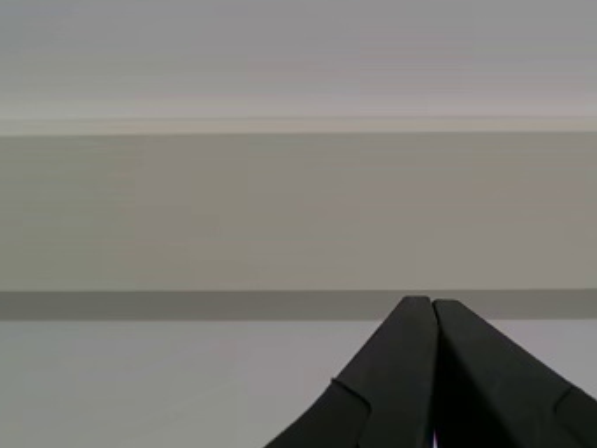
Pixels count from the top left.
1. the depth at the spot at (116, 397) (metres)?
Somewhere near 0.586 metres.
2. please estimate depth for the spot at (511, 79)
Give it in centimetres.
About 47.9 centimetres from the camera.
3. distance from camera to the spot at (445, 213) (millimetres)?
About 481 millimetres from the camera.
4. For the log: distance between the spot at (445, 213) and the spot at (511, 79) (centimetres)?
10.7 centimetres
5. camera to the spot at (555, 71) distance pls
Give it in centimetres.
Its depth is about 47.4 centimetres.
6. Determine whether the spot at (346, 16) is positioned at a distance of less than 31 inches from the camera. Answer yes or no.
Yes
